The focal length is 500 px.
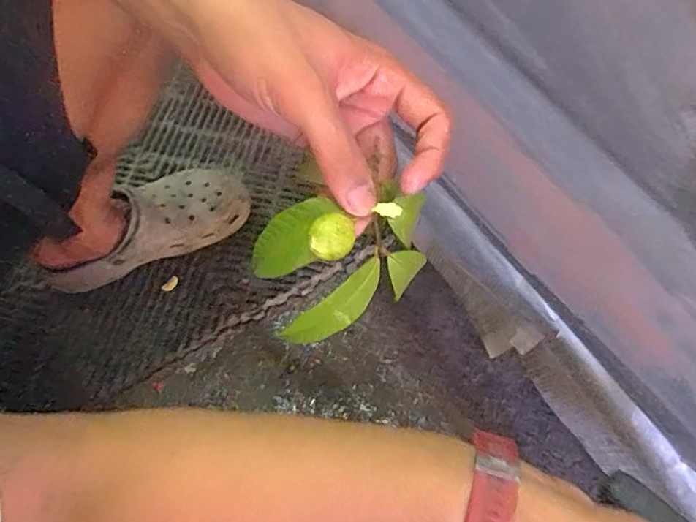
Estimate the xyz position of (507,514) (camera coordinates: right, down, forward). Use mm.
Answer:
(76, 120, 236)

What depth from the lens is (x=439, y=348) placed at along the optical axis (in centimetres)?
67.5

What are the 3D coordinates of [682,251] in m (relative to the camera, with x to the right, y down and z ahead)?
(0.177, -0.005, 0.263)

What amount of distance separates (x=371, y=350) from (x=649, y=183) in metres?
0.455

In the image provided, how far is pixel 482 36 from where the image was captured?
0.970 ft

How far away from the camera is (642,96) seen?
22.8 cm

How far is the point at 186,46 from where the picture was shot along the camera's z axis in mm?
264

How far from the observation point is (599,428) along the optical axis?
1.420 feet

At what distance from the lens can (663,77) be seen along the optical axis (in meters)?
0.214

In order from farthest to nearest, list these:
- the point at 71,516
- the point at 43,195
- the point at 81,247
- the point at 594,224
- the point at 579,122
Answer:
the point at 81,247
the point at 43,195
the point at 594,224
the point at 579,122
the point at 71,516

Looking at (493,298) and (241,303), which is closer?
(493,298)

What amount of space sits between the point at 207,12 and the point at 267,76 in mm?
48

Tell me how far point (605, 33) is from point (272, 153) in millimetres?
586

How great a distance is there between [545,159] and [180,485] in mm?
276

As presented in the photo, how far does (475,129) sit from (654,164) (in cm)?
12.4

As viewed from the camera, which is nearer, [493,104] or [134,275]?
[493,104]

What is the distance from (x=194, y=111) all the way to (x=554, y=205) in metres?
0.637

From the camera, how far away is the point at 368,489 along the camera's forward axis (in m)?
0.250

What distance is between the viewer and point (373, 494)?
249mm

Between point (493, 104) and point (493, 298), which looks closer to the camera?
point (493, 104)

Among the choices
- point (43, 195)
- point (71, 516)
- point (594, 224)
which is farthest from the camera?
point (43, 195)

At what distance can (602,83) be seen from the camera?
0.801 feet

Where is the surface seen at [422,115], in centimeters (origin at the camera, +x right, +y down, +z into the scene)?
(3.9, -7.6, 26.0)
